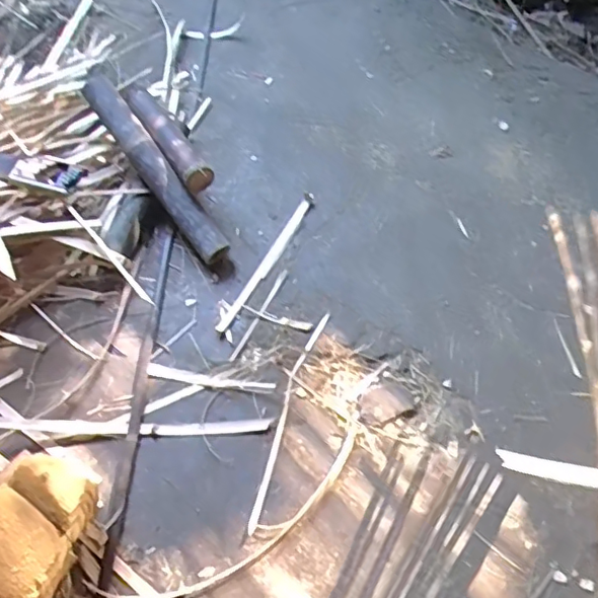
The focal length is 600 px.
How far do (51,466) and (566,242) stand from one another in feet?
3.065

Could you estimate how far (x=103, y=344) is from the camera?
1.337 meters

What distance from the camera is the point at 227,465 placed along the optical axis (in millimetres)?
1223

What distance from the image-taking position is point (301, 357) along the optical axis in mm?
1338

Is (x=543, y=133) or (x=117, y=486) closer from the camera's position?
(x=117, y=486)

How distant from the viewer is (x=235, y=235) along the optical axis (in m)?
1.506

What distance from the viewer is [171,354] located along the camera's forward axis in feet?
4.440

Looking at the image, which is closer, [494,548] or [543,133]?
[494,548]

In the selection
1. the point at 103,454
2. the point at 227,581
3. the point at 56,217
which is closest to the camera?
the point at 227,581

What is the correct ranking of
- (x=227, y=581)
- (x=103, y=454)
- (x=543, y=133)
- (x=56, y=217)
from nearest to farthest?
(x=227, y=581), (x=103, y=454), (x=56, y=217), (x=543, y=133)

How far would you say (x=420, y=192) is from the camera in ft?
5.195

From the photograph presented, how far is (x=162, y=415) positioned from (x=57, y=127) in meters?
0.782

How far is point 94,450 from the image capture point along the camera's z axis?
1.214 meters

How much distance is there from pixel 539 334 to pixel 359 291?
1.379 ft

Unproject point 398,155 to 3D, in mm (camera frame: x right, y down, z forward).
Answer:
(273, -393, 1648)

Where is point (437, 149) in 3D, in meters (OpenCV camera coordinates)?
(0.384, -0.415, 1.673)

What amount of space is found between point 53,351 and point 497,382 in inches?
38.11

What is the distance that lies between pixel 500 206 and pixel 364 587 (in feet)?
3.222

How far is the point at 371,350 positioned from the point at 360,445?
0.222m

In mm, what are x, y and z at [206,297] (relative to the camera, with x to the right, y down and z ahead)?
(-218, -4, 1415)

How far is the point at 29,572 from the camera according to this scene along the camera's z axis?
95.0 centimetres

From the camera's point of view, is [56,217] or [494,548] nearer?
[494,548]

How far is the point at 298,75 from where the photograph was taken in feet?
6.022
